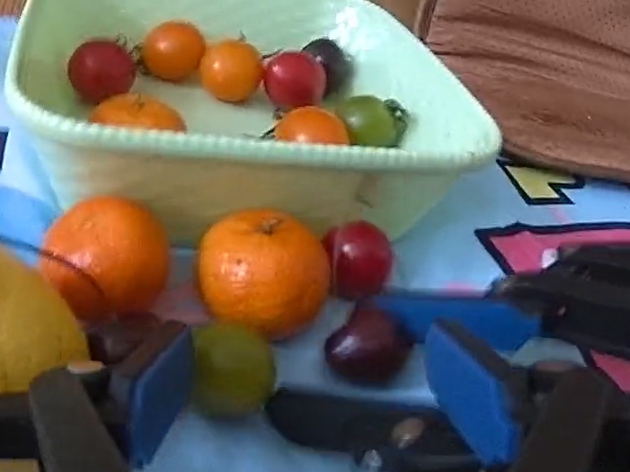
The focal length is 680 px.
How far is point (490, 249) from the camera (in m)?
0.235
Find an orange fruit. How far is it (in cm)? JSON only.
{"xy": [260, 265], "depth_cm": 16.3}
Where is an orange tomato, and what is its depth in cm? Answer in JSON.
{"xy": [230, 66], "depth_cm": 26.2}
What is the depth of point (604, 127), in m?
0.344
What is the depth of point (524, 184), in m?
0.283
